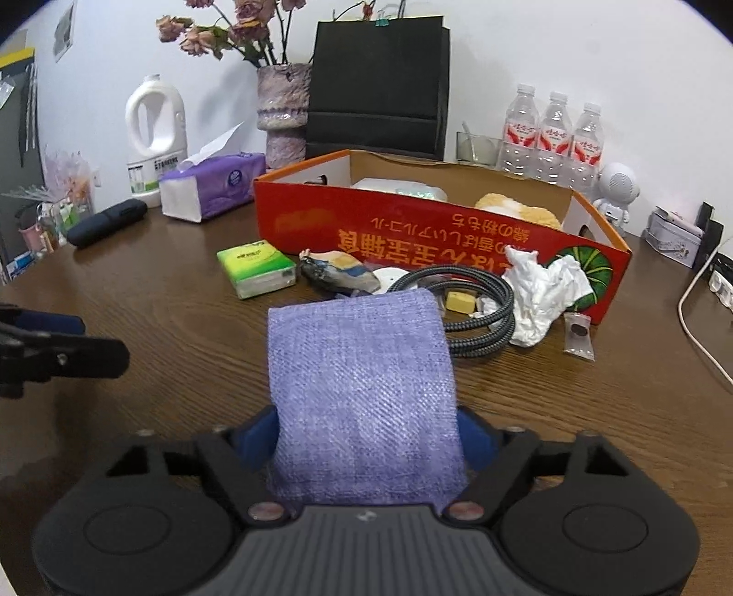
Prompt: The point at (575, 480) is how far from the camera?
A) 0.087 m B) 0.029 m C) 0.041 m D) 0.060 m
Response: D)

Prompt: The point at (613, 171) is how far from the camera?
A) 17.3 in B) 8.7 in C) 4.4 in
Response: A)

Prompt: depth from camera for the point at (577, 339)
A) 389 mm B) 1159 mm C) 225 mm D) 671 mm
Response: C)

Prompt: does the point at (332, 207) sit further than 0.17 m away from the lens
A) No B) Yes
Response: B)

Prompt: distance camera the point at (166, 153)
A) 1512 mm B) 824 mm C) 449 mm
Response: C)

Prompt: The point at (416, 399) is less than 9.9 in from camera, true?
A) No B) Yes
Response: B)

